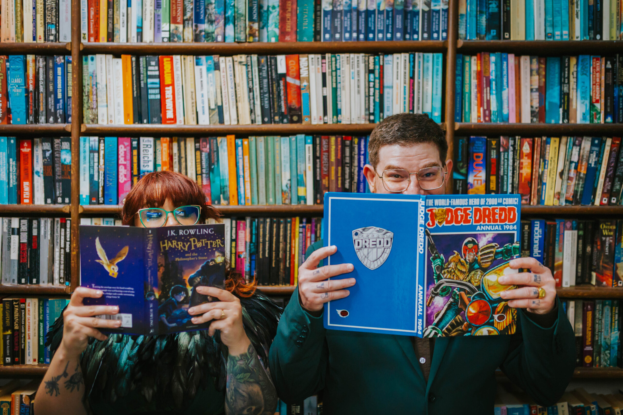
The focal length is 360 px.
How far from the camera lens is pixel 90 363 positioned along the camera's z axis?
104cm

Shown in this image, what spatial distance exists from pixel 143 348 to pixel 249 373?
35cm

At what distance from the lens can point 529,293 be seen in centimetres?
78

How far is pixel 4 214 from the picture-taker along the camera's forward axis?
1806 mm

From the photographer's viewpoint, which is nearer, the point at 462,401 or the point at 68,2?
the point at 462,401

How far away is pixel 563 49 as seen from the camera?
65.2 inches

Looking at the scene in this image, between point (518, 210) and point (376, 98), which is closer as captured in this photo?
point (518, 210)

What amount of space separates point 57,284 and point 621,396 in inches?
108

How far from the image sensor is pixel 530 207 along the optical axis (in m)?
1.62

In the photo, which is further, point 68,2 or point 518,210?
point 68,2

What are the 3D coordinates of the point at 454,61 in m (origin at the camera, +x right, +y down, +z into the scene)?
(0.64, -0.65, 1.63)

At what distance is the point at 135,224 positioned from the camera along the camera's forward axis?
1108 millimetres

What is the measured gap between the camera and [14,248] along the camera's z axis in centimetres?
169

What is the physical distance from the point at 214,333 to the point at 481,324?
72 centimetres

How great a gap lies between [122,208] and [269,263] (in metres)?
0.67

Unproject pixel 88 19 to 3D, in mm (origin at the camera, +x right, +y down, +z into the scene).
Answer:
(-1009, -852, 1652)

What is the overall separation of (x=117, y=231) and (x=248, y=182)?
886mm

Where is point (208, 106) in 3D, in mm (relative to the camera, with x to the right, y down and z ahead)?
(-476, -469, 1688)

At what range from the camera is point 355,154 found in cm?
170

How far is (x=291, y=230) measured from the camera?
172 centimetres

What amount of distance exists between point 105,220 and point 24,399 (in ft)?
2.87
